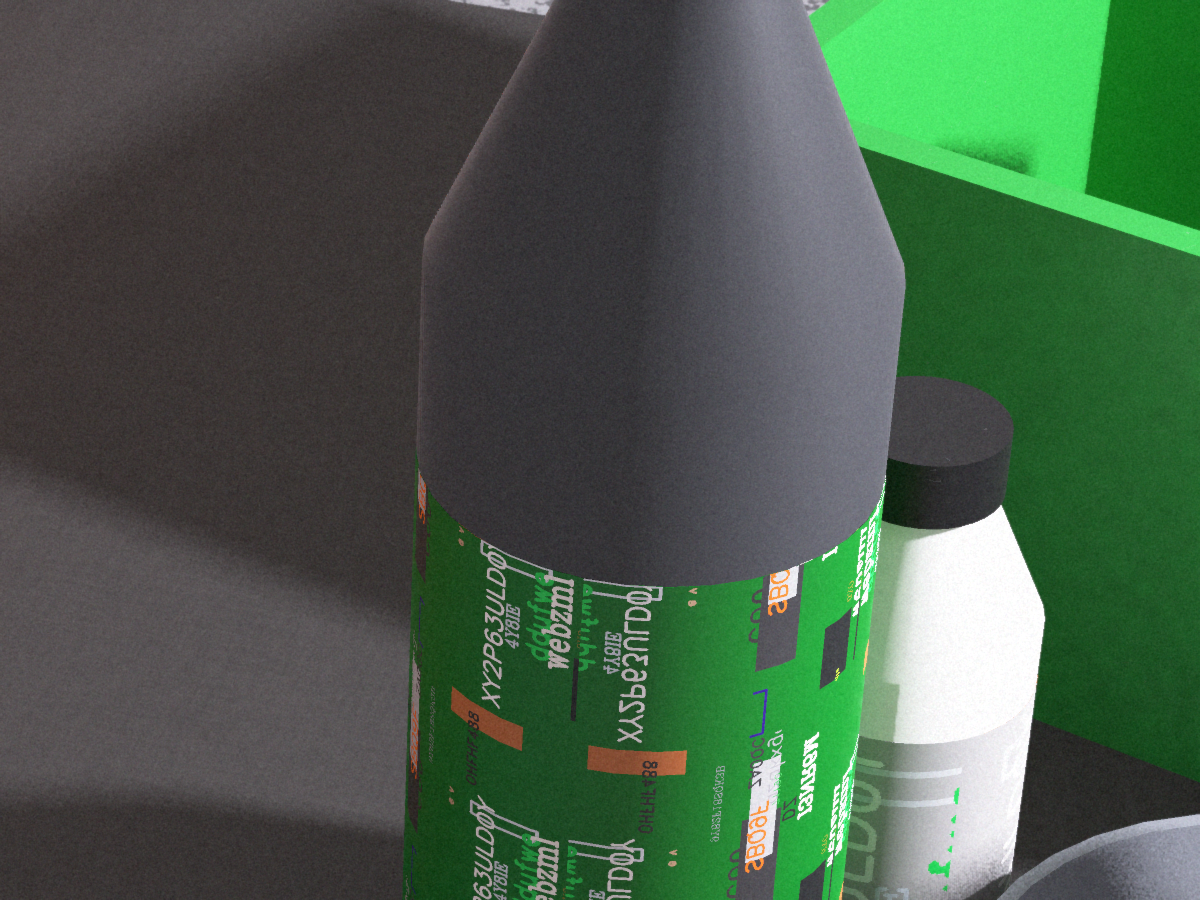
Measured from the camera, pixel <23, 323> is 95.9cm away.
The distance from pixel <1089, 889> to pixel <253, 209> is 36.1cm.
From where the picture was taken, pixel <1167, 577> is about 80.8cm away.
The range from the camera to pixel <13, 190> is 101.4cm.
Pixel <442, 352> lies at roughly 61.3cm from the camera.
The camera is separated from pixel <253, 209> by 101.2cm.
